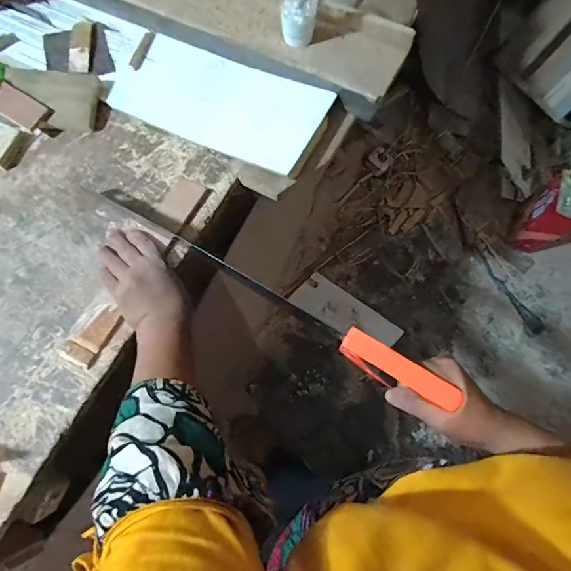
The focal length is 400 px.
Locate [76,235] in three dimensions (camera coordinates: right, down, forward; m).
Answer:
(-0.274, -0.066, 0.525)

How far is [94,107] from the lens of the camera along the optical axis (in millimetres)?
588

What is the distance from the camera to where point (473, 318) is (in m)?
1.354

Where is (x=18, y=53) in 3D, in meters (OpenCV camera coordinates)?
(-0.418, -0.364, 0.631)

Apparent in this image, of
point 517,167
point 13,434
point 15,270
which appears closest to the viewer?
point 13,434

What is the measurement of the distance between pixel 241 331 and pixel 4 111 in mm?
880

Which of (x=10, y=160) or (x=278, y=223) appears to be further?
(x=278, y=223)

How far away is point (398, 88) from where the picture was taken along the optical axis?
58.81 inches

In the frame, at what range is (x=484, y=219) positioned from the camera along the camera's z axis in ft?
4.775

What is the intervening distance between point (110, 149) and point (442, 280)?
116.4 cm

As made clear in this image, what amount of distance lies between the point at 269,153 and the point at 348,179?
75.3 cm

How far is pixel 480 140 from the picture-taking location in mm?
1510

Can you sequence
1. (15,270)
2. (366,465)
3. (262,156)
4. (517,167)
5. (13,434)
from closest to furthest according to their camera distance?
1. (13,434)
2. (15,270)
3. (262,156)
4. (366,465)
5. (517,167)

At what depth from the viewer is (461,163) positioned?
1513mm

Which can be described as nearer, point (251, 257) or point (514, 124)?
point (251, 257)

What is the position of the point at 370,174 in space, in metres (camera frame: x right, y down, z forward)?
(0.316, -0.411, 1.480)

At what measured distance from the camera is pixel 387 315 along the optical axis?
136.2cm

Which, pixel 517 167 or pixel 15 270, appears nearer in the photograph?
pixel 15 270

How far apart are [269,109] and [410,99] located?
103.7 cm

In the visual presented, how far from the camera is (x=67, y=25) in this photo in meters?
0.653

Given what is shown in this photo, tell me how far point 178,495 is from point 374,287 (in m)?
1.187

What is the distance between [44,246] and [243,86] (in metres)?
0.410

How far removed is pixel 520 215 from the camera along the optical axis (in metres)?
1.444
